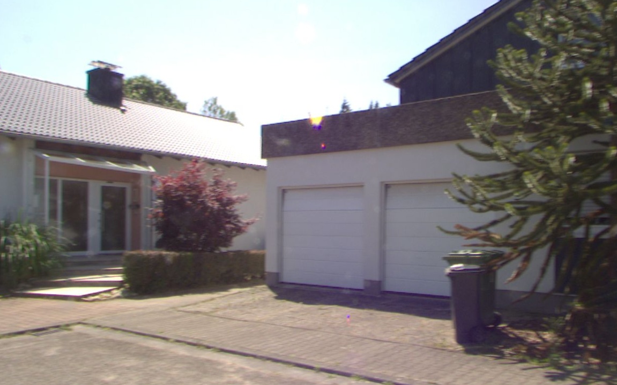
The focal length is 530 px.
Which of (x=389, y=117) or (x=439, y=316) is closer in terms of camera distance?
(x=439, y=316)

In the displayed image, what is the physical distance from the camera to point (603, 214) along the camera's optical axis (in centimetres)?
673

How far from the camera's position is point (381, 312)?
8676 mm

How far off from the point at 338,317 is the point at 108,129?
1109 centimetres

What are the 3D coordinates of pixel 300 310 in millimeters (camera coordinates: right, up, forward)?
(-120, -1980, 9092)

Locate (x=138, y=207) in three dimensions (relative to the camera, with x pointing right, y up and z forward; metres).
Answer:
(-5.22, -0.46, 16.41)

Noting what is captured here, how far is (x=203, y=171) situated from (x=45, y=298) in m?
5.80

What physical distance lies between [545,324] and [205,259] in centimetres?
845

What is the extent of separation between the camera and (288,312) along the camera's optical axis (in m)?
8.99

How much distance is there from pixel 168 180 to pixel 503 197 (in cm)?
945

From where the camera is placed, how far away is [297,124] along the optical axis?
1169 centimetres

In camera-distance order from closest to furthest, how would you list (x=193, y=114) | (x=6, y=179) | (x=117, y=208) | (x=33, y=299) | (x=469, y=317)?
(x=469, y=317) < (x=33, y=299) < (x=6, y=179) < (x=117, y=208) < (x=193, y=114)

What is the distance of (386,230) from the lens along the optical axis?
1036 centimetres

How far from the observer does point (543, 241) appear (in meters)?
6.75

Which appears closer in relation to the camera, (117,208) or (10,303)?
(10,303)

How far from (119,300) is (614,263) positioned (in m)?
9.16

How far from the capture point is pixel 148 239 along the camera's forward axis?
16181mm

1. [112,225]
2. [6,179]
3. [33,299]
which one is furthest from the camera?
[112,225]

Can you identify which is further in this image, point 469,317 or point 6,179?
point 6,179

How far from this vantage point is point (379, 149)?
1042 centimetres

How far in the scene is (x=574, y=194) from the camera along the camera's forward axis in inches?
226

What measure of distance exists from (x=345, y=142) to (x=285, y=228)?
251 cm

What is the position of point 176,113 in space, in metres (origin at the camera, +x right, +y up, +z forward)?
(-5.70, 3.26, 23.27)
